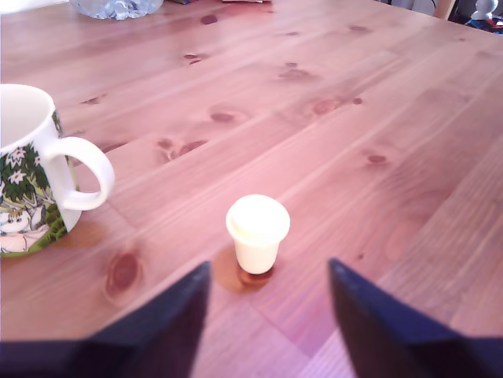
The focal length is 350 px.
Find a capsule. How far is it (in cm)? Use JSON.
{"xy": [258, 233], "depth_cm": 19.3}
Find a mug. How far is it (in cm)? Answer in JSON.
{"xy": [32, 169], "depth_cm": 19.2}
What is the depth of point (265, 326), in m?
0.198
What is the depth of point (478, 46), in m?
0.510
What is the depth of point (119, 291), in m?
0.211
